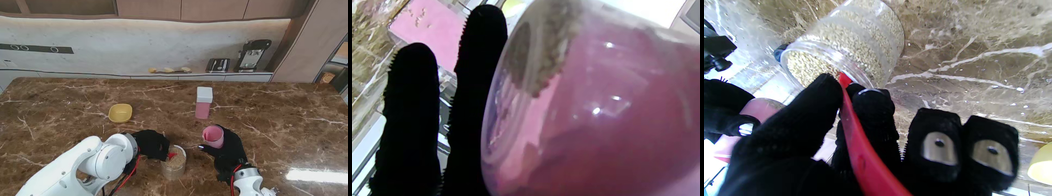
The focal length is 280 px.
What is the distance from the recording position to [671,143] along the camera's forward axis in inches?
2.98

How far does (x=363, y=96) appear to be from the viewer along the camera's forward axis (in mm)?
331

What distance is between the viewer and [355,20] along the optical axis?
0.197 metres

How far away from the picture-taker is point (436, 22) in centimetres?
26.2

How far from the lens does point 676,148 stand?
3.00 inches

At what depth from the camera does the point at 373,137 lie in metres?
0.484

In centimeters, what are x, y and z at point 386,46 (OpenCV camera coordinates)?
(-14.0, -5.2, 28.6)

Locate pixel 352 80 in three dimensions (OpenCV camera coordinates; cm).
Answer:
(-16.0, -1.7, 26.7)

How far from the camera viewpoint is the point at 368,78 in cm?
30.3

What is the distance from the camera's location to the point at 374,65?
0.955 ft

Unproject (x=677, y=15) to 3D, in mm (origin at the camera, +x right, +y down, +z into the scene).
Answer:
(302, -165, 528)

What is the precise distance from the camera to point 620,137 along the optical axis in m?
0.073

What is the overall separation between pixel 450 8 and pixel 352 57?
0.311 feet
